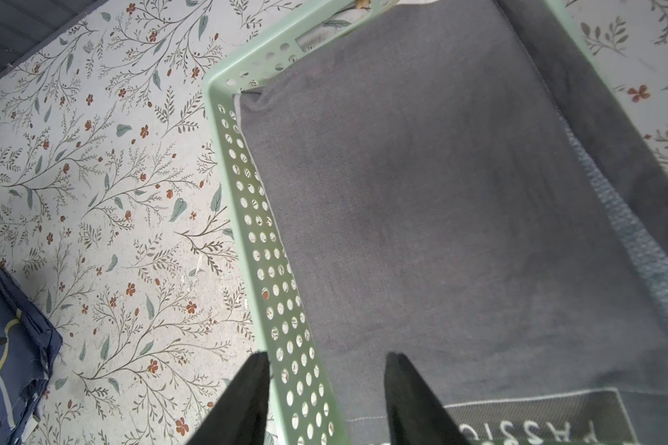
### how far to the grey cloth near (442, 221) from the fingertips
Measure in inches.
about 4.9 inches

